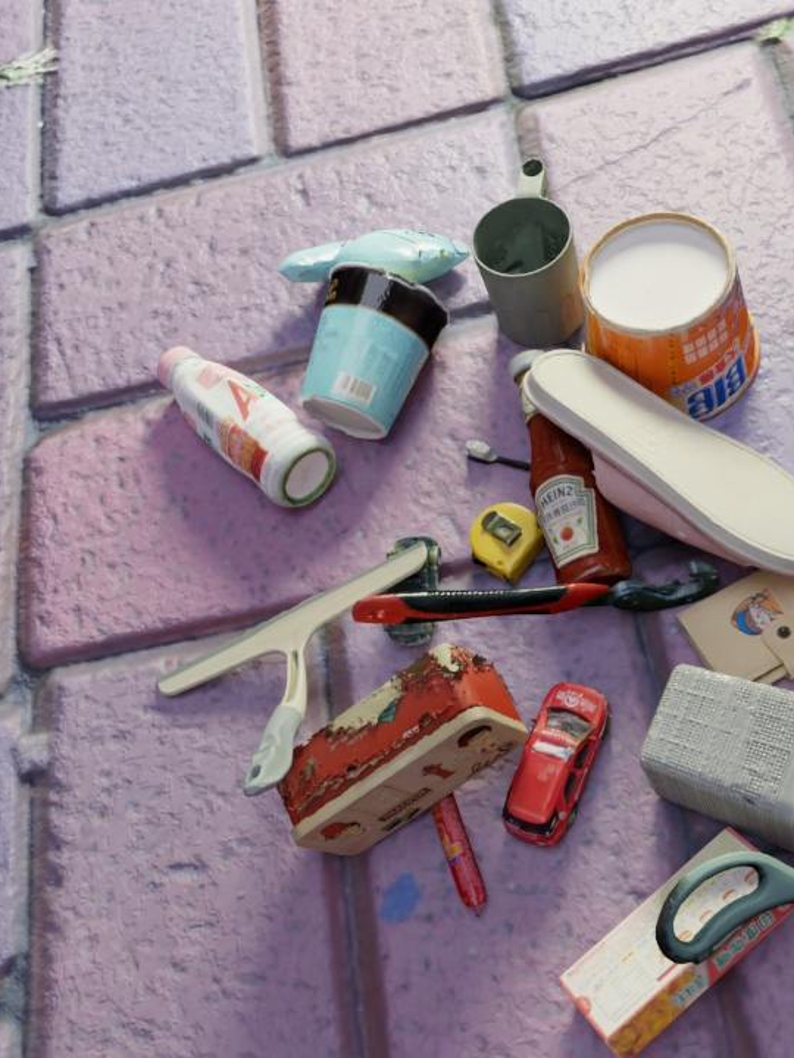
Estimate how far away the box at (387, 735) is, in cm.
94.9
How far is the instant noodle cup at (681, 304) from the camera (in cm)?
108.1
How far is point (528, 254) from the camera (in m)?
1.098
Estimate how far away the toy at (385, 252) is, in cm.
118.6
